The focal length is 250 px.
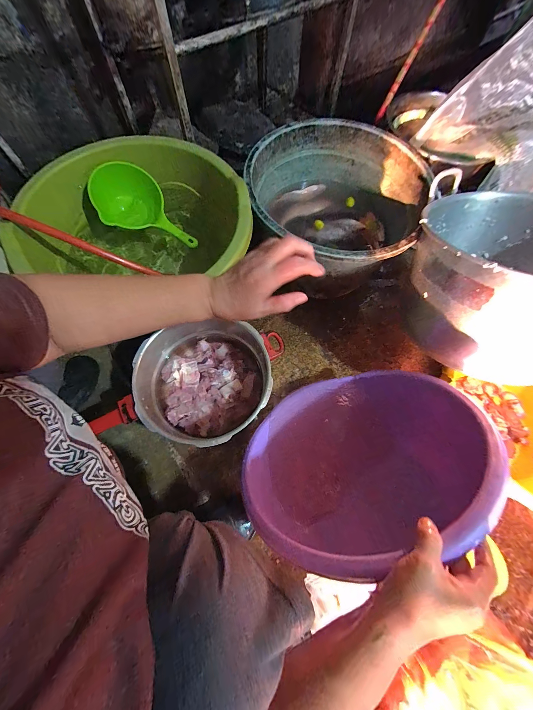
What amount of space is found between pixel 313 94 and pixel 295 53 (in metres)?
0.17

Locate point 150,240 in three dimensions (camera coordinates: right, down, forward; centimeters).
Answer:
(-33.7, -33.1, 73.7)

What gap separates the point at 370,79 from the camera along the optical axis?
4.472 feet

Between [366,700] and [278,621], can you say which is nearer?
[278,621]

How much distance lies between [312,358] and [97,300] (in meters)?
0.59

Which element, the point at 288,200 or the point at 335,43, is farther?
the point at 335,43

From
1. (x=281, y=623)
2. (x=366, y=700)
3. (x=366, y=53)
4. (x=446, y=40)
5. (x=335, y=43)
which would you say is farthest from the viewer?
(x=446, y=40)

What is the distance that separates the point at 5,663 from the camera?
126mm

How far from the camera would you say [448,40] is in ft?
4.88

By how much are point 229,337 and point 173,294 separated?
38.2cm

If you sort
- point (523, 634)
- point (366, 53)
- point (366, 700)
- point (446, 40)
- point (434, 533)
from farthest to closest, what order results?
1. point (446, 40)
2. point (366, 53)
3. point (523, 634)
4. point (434, 533)
5. point (366, 700)

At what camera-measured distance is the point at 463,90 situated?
2.207 ft

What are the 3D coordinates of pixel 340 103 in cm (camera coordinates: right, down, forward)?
(42.3, -143.4, 144.9)

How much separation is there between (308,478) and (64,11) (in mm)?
1364

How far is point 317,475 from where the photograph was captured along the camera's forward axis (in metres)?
0.56

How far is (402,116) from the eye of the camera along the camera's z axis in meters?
0.83

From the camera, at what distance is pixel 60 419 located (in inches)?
9.63

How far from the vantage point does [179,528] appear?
0.824 feet

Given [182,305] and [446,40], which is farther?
[446,40]

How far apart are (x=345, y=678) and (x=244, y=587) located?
14.5 cm

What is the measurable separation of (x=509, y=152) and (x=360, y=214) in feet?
1.25

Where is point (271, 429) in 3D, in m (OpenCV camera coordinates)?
(0.011, 0.179, 0.613)

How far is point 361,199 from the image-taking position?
2.753 ft
